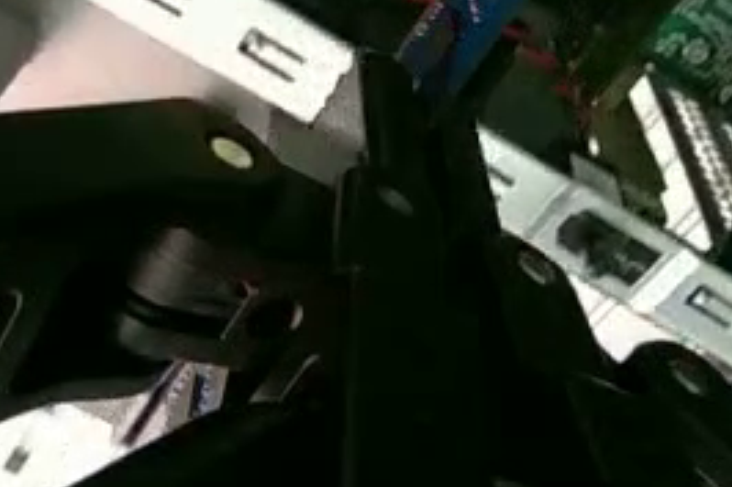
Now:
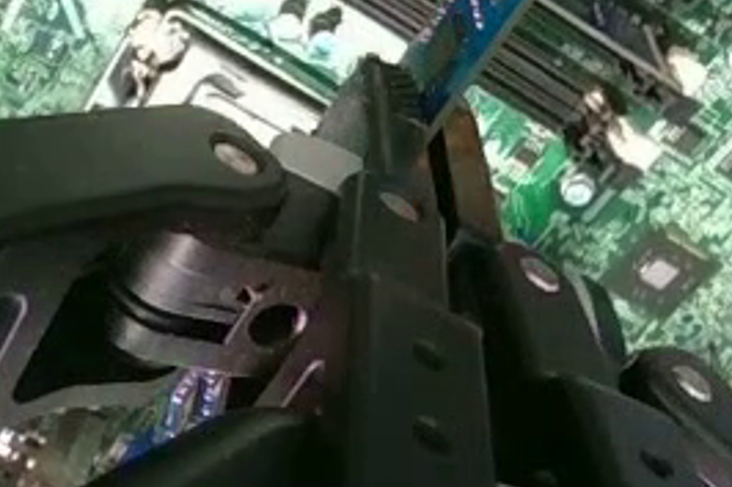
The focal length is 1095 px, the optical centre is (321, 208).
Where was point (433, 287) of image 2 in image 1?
on the gripper
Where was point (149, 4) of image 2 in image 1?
out of view
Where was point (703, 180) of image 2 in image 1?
out of view
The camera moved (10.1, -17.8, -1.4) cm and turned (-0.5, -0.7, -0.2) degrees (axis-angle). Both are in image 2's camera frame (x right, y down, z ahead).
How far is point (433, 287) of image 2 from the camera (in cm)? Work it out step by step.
In image 1: it moves with the camera, so can't triangulate
Depth by eye ~ 11.4 cm
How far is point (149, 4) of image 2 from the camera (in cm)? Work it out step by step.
In image 1: out of view, so can't triangulate
Depth by eye ~ 25.8 cm
